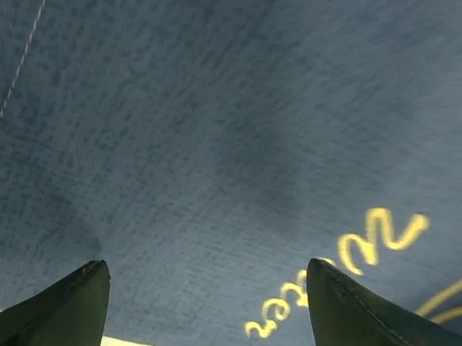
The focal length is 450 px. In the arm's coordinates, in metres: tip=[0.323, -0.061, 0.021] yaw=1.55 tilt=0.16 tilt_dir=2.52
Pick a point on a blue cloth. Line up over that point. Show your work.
Blue cloth: pixel (206, 117)
Where the gripper would land: (204, 254)
Gap right in the picture ≈ 0.001 m
Gap up in the picture ≈ 0.055 m
Picture right, in the arm's axes = (cos(yaw), sin(yaw)) = (cos(1.55), sin(1.55)) = (0.021, 1.000)
Picture up, in the arm's axes = (-sin(yaw), cos(yaw)) = (-1.000, 0.021)
Move = gap right × picture right + gap up × picture up = 0.001 × (0.021, 1.000) + 0.055 × (-1.000, 0.021) = (-0.055, 0.002) m
Goal = tip + move = (0.323, -0.061) + (-0.055, 0.002) = (0.268, -0.059) m
Distance to move = √((-0.055)² + 0.002²) = 0.055 m
Already lined up (within 0.02 m)? 0.055 ≥ 0.02, so no
